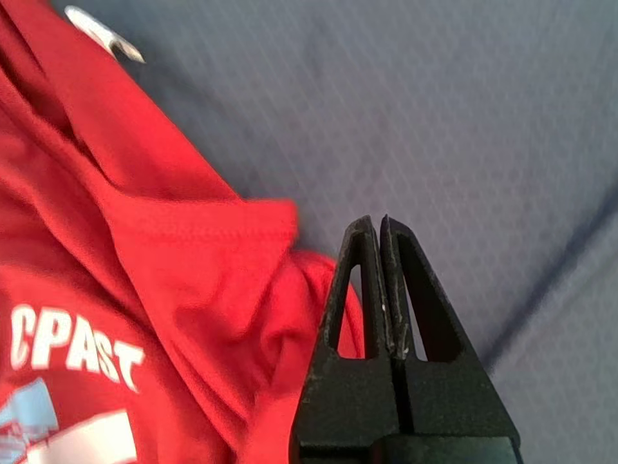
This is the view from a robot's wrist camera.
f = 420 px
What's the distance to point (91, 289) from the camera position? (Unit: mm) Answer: 193
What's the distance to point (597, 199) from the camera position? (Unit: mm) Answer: 178
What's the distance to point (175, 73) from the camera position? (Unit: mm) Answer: 206
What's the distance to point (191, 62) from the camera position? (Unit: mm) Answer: 204
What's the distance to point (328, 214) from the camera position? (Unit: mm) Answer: 198
